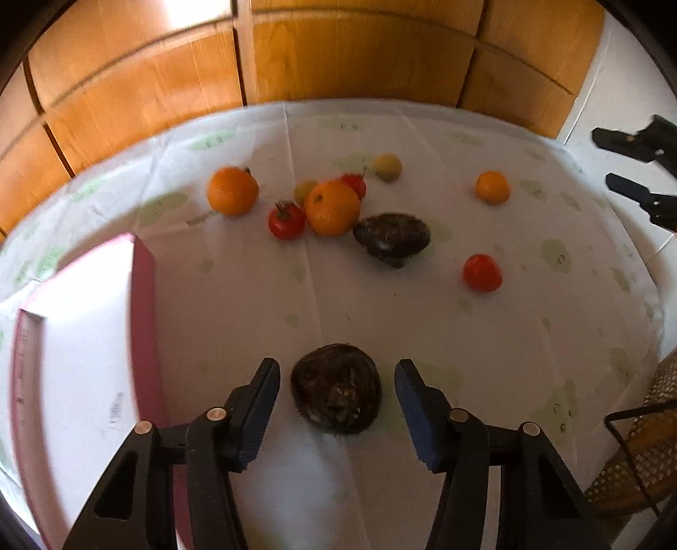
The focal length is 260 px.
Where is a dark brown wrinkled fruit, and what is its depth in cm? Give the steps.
Position in the image: (334, 380)
Edges: (291, 389), (381, 389)
Size in pixels = 381 − 291 = 90 px
Physical size ≈ 4.2 cm
Depth = focal length × physical size / size in pixels = 260 × 4.2 / 90 = 12.1 cm
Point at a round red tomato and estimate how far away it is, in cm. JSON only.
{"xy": [482, 276], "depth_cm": 15.9}
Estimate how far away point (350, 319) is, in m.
0.155
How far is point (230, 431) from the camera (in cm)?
6.6
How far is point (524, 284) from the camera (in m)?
0.179
